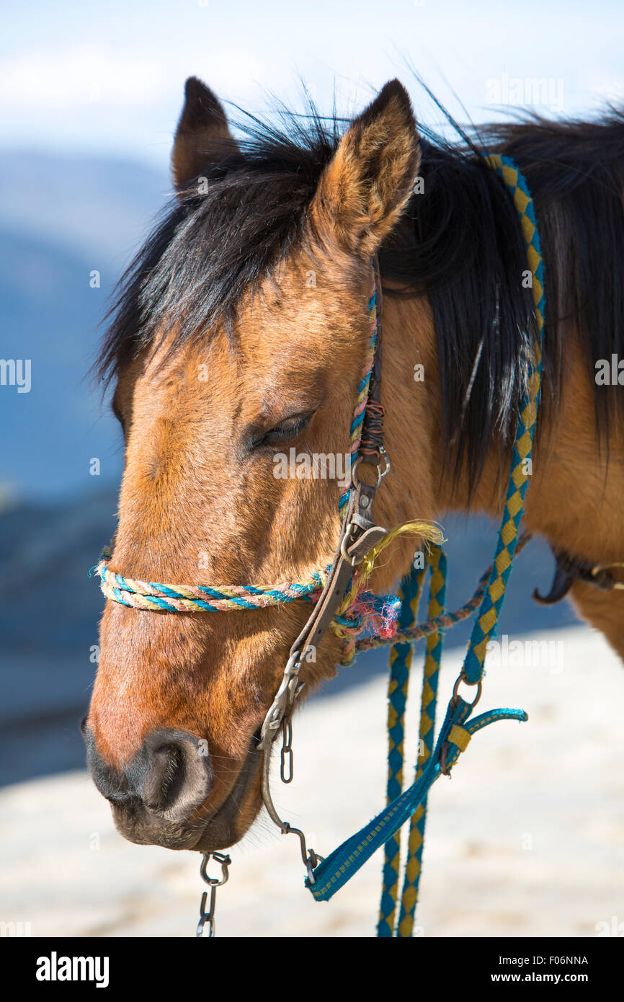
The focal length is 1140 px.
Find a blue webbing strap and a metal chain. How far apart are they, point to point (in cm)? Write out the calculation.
Blue webbing strap: at (400, 804), depth ≈ 100.7 cm
Metal chain: at (213, 888), depth ≈ 97.1 cm
Offset across the image ≈ 17.3 cm
Depth offset = 100.7 - 97.1 = 3.6 cm
Total distance = sqrt(offset across the image^2 + depth offset^2) = sqrt(17.3^2 + 3.6^2) = 17.7 cm
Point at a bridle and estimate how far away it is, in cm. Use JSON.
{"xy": [339, 579], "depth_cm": 92.0}
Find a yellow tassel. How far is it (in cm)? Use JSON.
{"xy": [374, 553], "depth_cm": 94.6}
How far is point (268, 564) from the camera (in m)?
0.917
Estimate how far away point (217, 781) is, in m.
0.909
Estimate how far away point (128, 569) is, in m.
0.895
